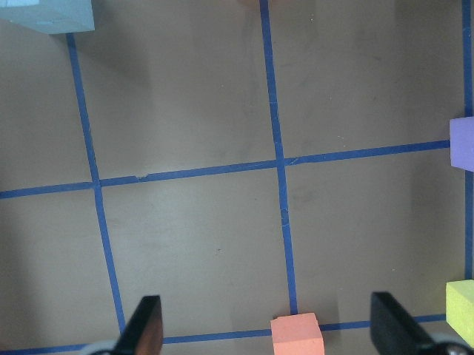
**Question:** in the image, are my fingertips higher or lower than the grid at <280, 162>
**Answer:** In the image, the fingertips appear lower than the grid at <280, 162>.

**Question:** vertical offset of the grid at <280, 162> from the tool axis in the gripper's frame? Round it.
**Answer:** The gripper should go 5 centimeters up.

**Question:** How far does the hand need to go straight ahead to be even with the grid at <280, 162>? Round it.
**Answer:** 29 centimeters along the approach axis.

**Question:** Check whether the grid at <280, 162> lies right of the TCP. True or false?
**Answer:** true

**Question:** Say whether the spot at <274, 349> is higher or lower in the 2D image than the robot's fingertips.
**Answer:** The spot at <274, 349> is lower in the 2D image.

